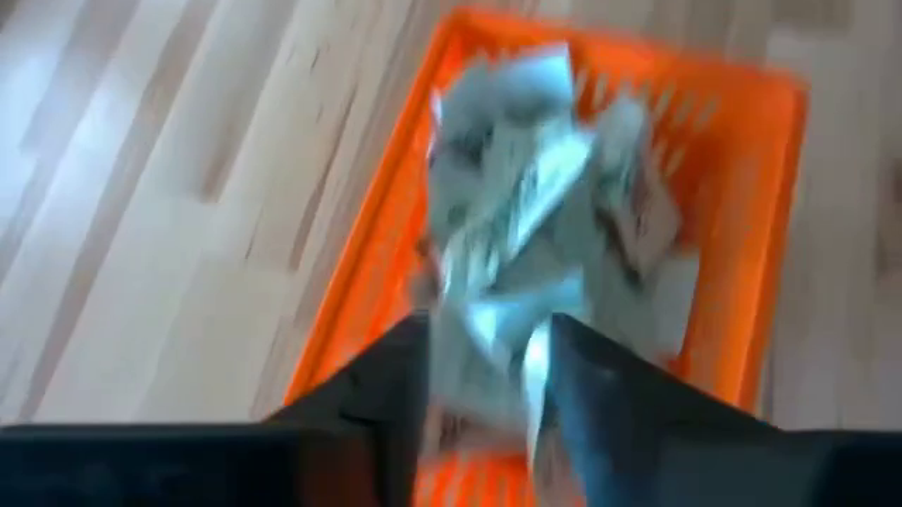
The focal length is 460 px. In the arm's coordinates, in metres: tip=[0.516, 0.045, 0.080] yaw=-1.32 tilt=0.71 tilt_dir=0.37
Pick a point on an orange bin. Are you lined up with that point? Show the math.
Orange bin: at (725, 106)
Going straight down, the gripper lands at: (498, 349)
Error right in the image ≈ 0.074 m
Error up in the image ≈ 0.075 m
Image right, in the arm's axes = (cos(yaw), sin(yaw)) = (cos(-1.32), sin(-1.32)) = (0.248, -0.969)
Image up, in the arm's axes = (-sin(yaw), cos(yaw)) = (0.969, 0.248)
Move = error right × image right + error up × image up = 0.074 × (0.248, -0.969) + 0.075 × (0.969, 0.248) = (0.091, -0.053) m
New position = tip + move = (0.516, 0.045) + (0.091, -0.053) = (0.607, -0.008) m
Distance to move = √(0.091² + (-0.053)²) = 0.105 m
Lined up (within 0.02 m)? 0.105 ≥ 0.02, so no
